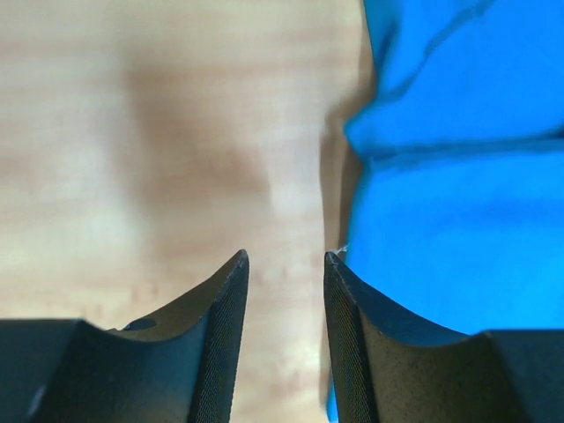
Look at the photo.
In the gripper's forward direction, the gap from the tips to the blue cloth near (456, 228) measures 5cm.
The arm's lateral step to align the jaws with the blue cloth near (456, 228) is 10cm to the right.
